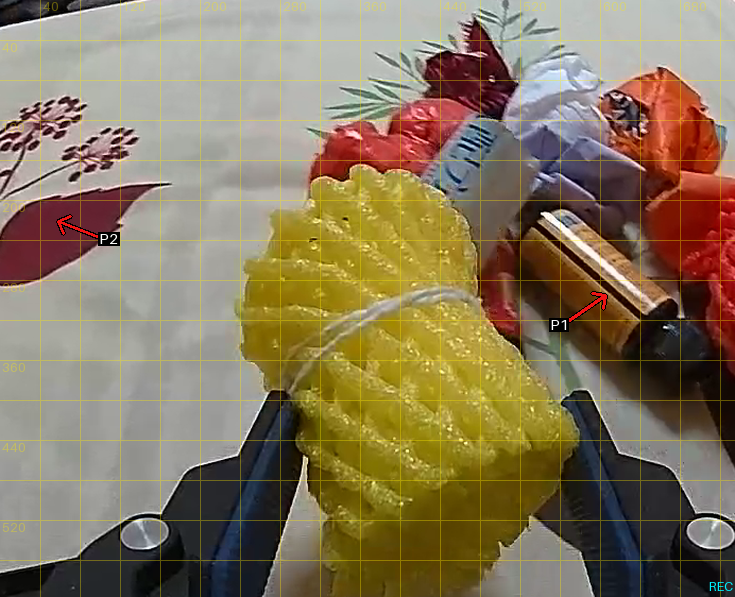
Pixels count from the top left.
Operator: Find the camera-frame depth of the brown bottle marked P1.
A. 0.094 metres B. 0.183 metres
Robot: B
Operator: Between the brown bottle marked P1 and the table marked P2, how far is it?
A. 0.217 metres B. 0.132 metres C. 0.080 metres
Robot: A
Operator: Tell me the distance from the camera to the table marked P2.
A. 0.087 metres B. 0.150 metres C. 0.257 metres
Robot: C
